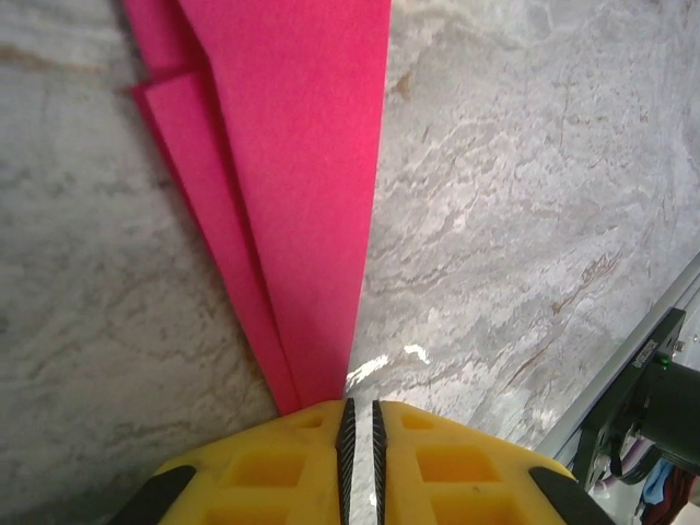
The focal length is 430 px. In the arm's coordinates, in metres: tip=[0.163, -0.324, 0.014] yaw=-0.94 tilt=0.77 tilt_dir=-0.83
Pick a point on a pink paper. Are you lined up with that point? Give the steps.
Pink paper: at (300, 65)
Spot straight below the gripper: (346, 414)
Offset right in the image ~ -0.012 m
Offset up in the image ~ 0.070 m
Image right, in the arm's axes = (cos(yaw), sin(yaw)) = (cos(-0.94), sin(-0.94)) = (0.590, -0.808)
Image up, in the arm's axes = (-sin(yaw), cos(yaw)) = (0.808, 0.590)
Move = offset right * image right + offset up * image up = -0.012 * (0.590, -0.808) + 0.070 * (0.808, 0.590) = (0.049, 0.051) m
Target = tip + move = (0.163, -0.324) + (0.049, 0.051) = (0.212, -0.273) m
Length of the move = sqrt(0.049**2 + 0.051**2) = 0.071 m
Lined up (within 0.02 m)? 0.071 >= 0.02, so no
